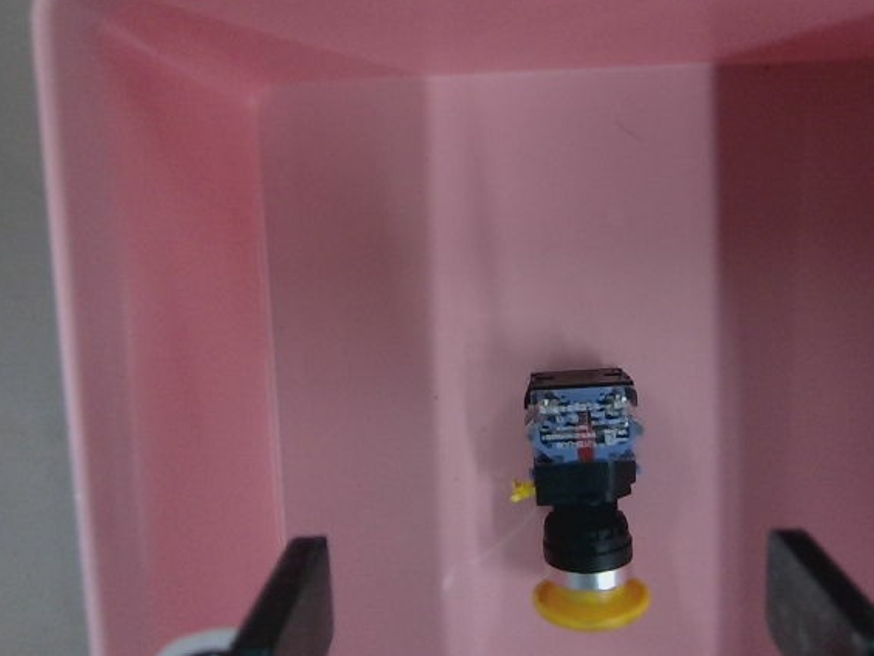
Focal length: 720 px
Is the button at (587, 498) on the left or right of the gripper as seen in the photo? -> Right
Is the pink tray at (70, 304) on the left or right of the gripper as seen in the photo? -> Left
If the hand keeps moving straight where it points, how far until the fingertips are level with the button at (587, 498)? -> Roughly 5.4cm
